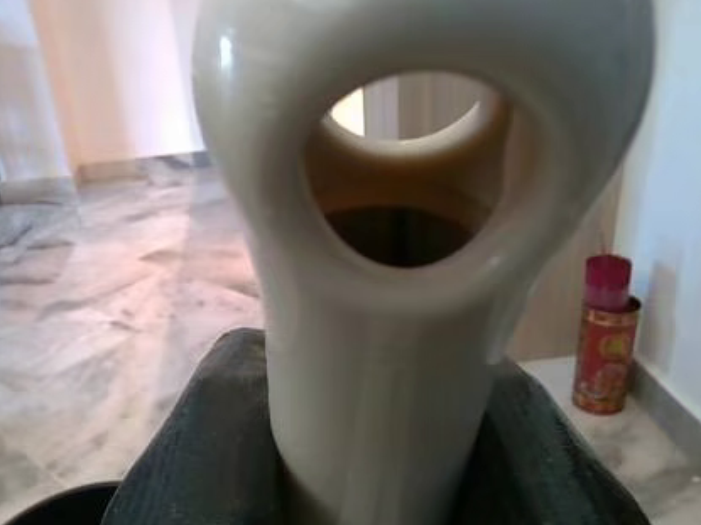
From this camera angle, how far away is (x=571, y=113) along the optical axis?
65 millimetres

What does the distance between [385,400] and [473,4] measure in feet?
0.111

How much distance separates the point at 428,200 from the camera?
66 millimetres

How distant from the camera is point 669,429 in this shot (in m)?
1.238

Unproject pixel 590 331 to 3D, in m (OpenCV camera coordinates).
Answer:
(0.430, 0.126, 1.267)

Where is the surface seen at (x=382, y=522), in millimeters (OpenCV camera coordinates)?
(3, 27, 69)

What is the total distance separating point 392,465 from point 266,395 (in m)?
0.016

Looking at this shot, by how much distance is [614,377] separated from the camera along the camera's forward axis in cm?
128.0

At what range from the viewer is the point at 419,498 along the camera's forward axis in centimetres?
6.7

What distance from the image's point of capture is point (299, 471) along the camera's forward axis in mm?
66

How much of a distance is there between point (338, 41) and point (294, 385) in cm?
3.0

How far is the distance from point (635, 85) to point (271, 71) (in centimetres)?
3.6

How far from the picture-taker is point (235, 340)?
87 millimetres

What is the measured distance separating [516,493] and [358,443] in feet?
0.052

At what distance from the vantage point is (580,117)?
65 millimetres

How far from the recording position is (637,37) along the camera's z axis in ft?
0.224

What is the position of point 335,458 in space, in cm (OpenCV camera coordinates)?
(-0.1, 1.8, 6.4)

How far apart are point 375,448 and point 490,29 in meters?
0.038
